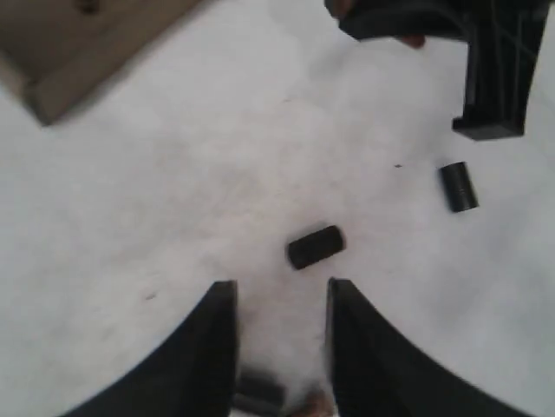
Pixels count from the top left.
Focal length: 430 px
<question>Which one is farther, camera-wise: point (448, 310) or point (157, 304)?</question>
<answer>I think point (448, 310).</answer>
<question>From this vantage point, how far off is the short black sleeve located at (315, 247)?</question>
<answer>Roughly 0.270 m.</answer>
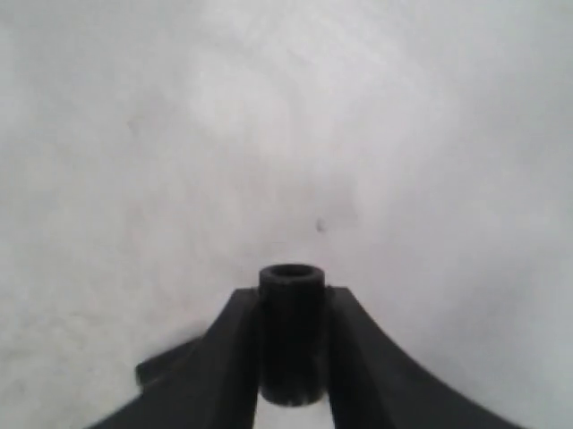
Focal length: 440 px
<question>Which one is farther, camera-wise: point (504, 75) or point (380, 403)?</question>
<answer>I think point (504, 75).</answer>
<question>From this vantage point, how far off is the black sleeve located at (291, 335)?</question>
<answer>Roughly 0.102 m.</answer>
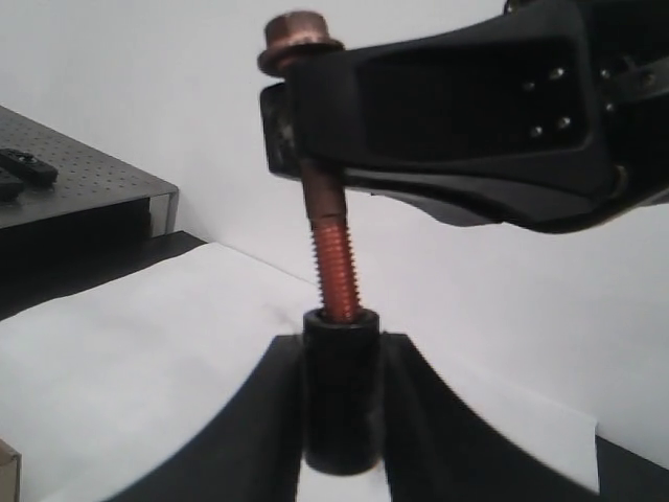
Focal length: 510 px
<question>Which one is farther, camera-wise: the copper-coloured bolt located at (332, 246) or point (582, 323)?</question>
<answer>I think point (582, 323).</answer>
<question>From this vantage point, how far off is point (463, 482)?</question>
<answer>Roughly 0.064 m.</answer>
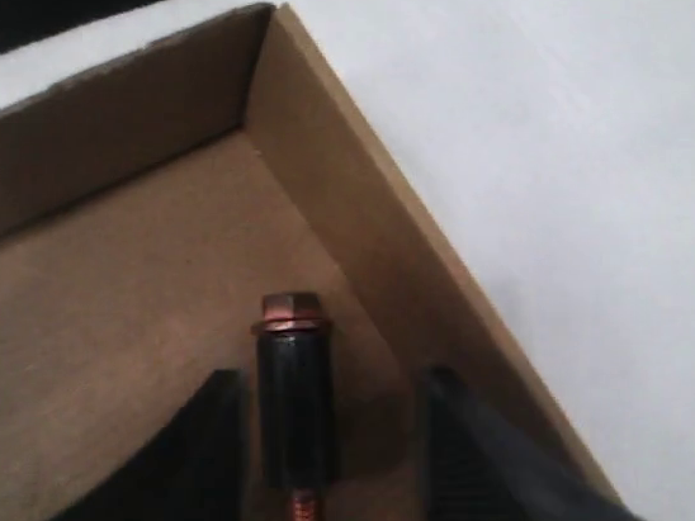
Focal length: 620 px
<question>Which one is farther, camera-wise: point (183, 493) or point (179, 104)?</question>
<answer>I think point (179, 104).</answer>
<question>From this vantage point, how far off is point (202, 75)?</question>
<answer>Roughly 0.150 m.</answer>
